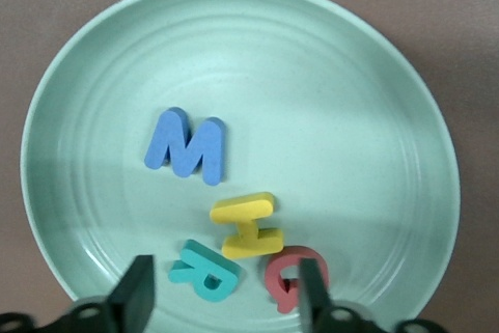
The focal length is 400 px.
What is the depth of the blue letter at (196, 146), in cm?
19.5
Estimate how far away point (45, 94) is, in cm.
17.8
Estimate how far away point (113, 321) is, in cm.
11.6
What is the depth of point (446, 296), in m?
0.208
